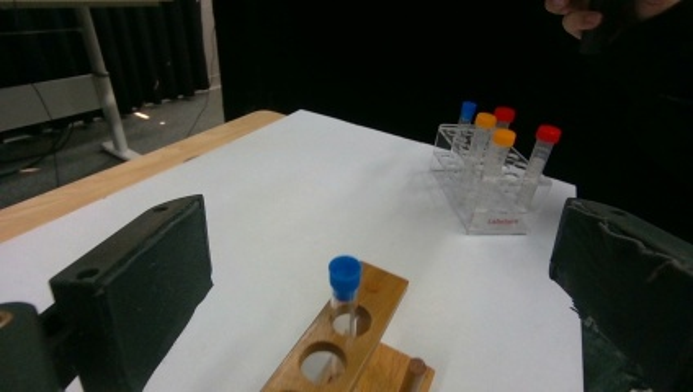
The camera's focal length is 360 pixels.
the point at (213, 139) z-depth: 0.61 metres.
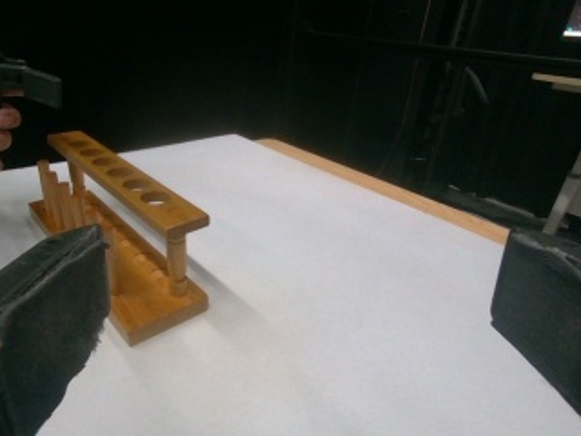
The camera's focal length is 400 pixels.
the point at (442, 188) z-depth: 2.09 metres.
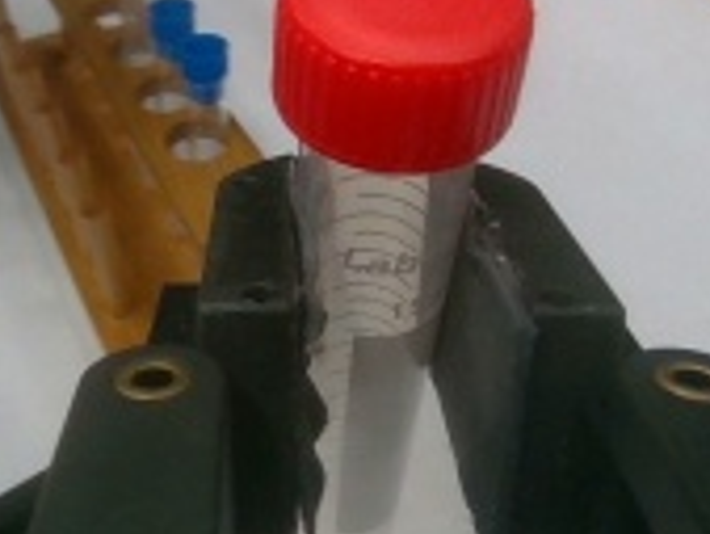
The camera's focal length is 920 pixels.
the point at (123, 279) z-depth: 0.35 metres.
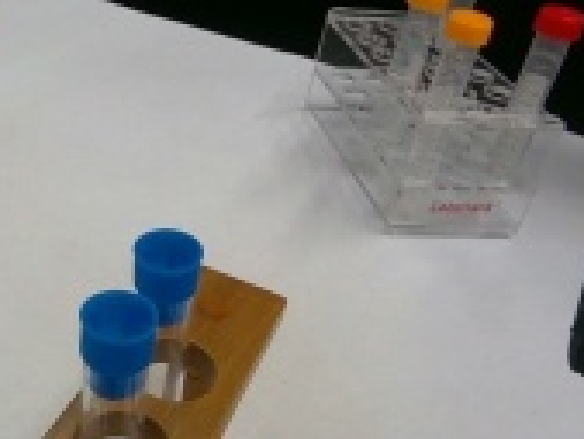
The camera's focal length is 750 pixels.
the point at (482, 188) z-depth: 0.44 metres.
